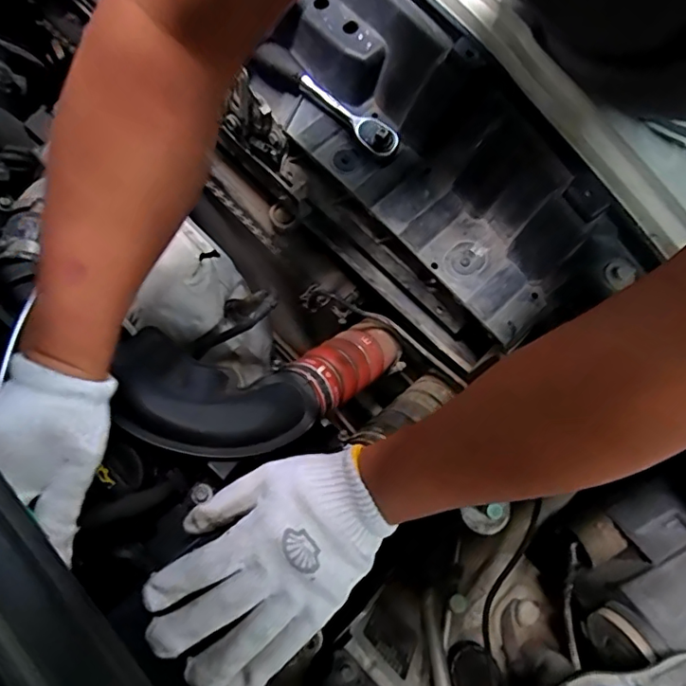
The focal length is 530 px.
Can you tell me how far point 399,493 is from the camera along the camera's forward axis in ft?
1.156

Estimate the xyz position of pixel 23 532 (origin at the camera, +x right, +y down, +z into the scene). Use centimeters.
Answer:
(-13.1, 7.8, 21.8)

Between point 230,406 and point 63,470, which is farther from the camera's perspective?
point 230,406

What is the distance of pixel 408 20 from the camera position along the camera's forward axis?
479 mm

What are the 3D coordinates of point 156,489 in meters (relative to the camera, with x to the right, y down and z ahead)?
(-0.151, 0.118, 0.429)

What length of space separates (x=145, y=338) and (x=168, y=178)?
183mm

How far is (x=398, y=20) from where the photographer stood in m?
0.482

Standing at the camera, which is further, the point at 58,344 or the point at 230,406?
the point at 230,406

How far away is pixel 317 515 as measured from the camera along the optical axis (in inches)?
14.66

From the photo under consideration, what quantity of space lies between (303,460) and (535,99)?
0.360 m

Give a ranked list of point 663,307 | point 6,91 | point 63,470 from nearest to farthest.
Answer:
point 663,307
point 63,470
point 6,91

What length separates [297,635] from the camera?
0.361 metres

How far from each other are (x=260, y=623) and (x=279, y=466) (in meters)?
0.106

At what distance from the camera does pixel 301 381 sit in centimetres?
48.6

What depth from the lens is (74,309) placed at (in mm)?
336

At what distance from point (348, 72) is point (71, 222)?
1.005ft

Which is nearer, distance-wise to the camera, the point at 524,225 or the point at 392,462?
the point at 392,462

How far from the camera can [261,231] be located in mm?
625

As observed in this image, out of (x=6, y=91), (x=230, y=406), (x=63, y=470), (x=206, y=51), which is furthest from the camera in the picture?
(x=6, y=91)

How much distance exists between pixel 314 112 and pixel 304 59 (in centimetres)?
4.7

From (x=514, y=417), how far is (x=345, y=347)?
27.2cm

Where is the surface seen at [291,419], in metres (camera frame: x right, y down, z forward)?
(-0.046, 0.068, 0.475)

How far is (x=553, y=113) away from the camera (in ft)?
1.466
